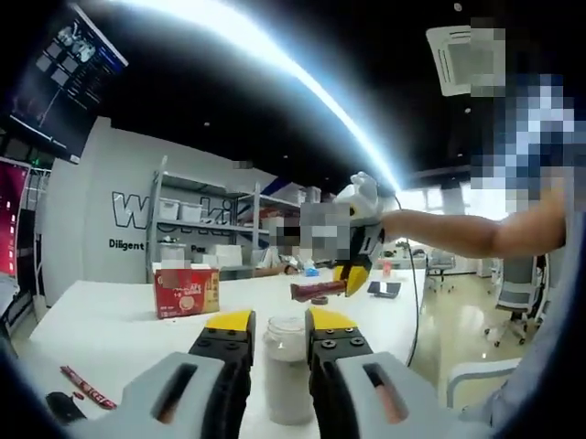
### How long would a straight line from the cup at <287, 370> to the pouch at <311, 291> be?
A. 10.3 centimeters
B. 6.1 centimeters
A

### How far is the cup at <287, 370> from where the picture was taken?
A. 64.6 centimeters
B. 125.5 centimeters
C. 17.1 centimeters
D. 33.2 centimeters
C

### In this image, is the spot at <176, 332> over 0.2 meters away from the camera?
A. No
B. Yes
B

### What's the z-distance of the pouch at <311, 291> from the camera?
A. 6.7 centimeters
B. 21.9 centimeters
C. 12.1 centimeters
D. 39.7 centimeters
B

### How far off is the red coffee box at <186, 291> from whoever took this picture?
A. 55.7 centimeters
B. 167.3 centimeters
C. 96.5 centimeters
A

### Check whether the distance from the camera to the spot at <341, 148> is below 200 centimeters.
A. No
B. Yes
A

